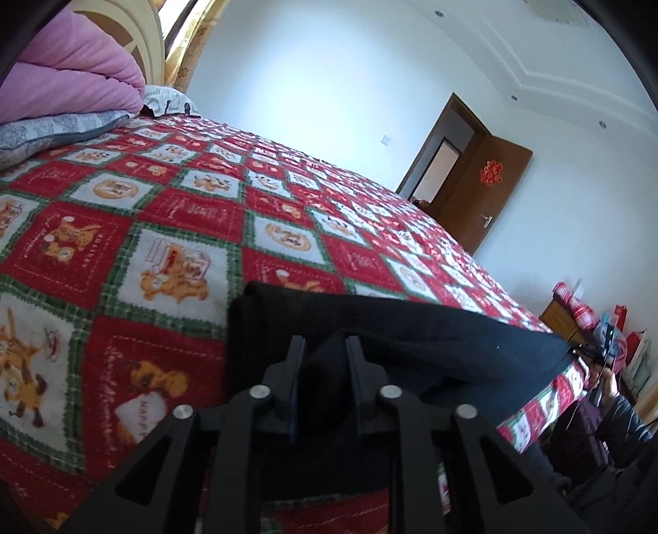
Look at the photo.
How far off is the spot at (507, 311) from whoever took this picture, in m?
The spot at (507, 311) sits about 0.533m away.
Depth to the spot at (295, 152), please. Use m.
That's 1.143m.
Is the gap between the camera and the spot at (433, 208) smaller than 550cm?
yes
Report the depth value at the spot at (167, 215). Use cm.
That's 18.9cm.
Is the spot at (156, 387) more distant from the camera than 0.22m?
no
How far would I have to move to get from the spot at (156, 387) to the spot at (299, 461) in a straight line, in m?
Estimated: 0.077m.
